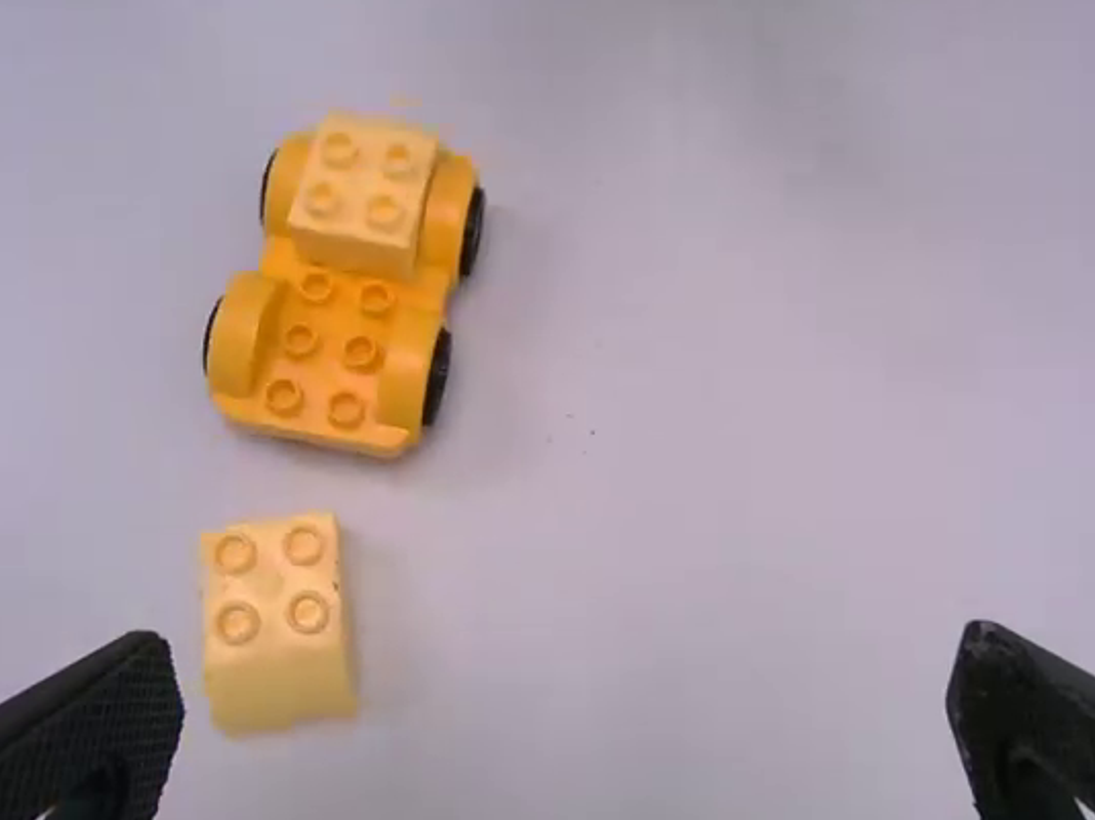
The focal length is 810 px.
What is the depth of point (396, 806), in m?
0.193
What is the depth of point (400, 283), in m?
0.219
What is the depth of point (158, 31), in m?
0.268
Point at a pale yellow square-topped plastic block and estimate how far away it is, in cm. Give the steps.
Position in the image: (277, 661)
Edges: (262, 523), (285, 727)
Size in the image = √((285 − 262)² + (727 − 523)²) = 205 px
Real size ≈ 4.8 cm
Depth = focal length × real size / size in the image = 810 × 4.8 / 205 = 19.0 cm
